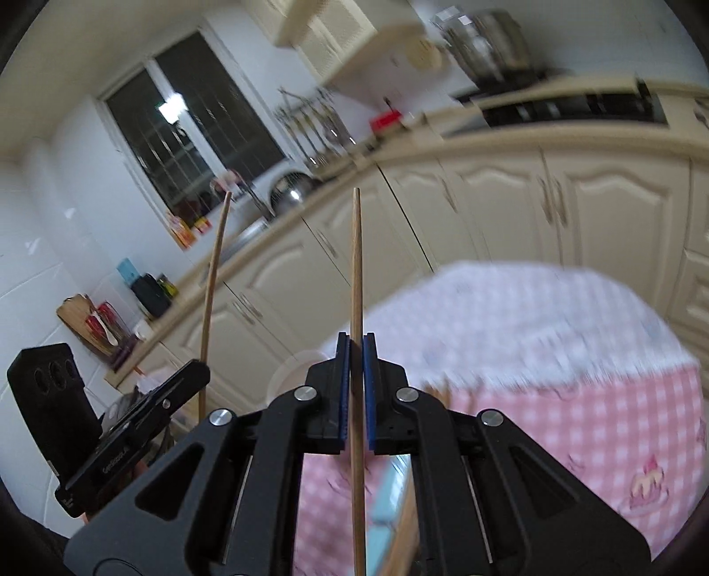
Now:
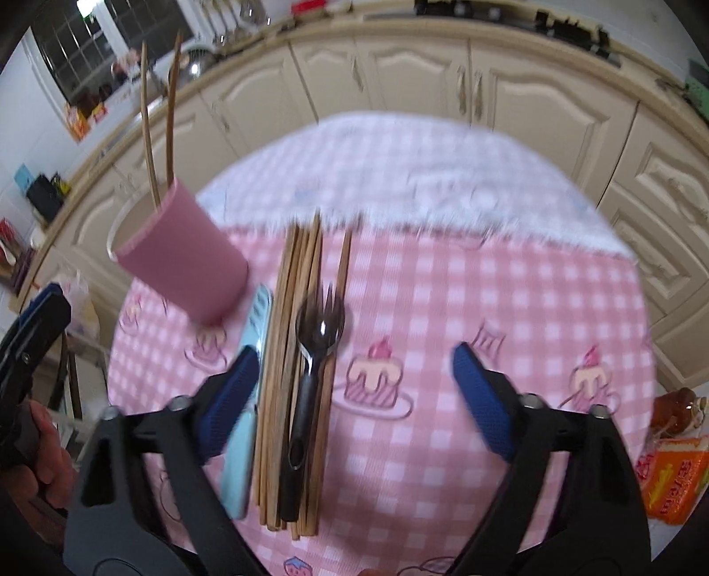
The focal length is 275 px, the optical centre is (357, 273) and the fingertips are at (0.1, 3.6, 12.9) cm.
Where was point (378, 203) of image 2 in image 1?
[494, 366]
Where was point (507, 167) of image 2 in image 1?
[594, 308]
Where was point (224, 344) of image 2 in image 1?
[368, 479]
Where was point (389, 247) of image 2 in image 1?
[503, 405]
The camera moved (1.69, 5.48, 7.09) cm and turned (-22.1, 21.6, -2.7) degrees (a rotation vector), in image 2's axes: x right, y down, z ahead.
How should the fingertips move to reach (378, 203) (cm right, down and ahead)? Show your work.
Same point in image 1: (494, 366)
Lens distortion: too large to triangulate
Depth ≈ 23.9 cm
Right of the camera = (x - centre x) × depth / focal length = (378 - 357) × 23.9 / 275 = 1.8 cm
Down from the camera = (y - centre y) × depth / focal length = (203 - 273) × 23.9 / 275 = -6.1 cm
From the fingertips = (right, down, depth) - fingertips = (1.8, -6.1, 23.9) - (0.1, 3.6, 12.9) = (1.7, -9.7, 11.0) cm
Between the fingers? no
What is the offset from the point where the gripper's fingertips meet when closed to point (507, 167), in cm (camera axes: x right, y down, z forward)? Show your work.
Same point in image 1: (594, 308)
Lens distortion: too large to triangulate
Depth ≈ 23.0 cm
Right of the camera ≈ 15.1 cm
Down from the camera ≈ -10.6 cm
From the fingertips = (right, down, depth) - fingertips = (15.1, -10.6, 23.0) - (0.1, 3.6, 12.9) = (15.0, -14.2, 10.1) cm
Between the fingers? no
